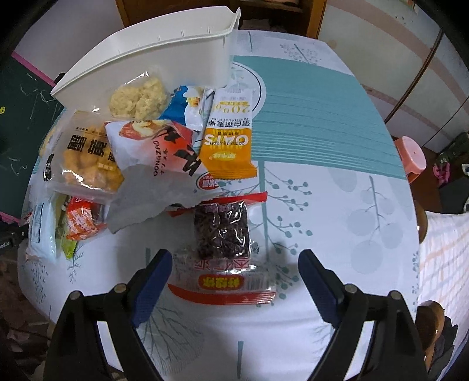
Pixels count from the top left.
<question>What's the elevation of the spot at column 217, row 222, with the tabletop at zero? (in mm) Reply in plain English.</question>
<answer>Measured up from the tabletop, the spot at column 217, row 222 is at 19 millimetres.</answer>
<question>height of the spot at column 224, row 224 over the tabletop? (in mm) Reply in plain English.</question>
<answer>Relative to the tabletop, the height of the spot at column 224, row 224 is 18 millimetres.</answer>
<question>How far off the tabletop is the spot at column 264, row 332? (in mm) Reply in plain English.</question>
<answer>The spot at column 264, row 332 is 0 millimetres above the tabletop.</answer>
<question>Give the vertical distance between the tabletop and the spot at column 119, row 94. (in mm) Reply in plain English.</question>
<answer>Measured up from the tabletop, the spot at column 119, row 94 is at 53 millimetres.</answer>
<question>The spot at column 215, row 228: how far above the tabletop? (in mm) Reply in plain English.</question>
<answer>Relative to the tabletop, the height of the spot at column 215, row 228 is 18 millimetres.</answer>
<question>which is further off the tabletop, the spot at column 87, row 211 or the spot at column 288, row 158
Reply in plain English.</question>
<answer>The one that's higher is the spot at column 87, row 211.</answer>
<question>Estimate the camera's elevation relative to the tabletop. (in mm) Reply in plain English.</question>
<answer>The lens's height over the tabletop is 142 millimetres.</answer>
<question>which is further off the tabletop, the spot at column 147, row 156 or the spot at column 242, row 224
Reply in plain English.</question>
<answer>The one that's higher is the spot at column 147, row 156.</answer>
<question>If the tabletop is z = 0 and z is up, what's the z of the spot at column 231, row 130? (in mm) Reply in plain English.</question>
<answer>Relative to the tabletop, the height of the spot at column 231, row 130 is 19 millimetres.</answer>
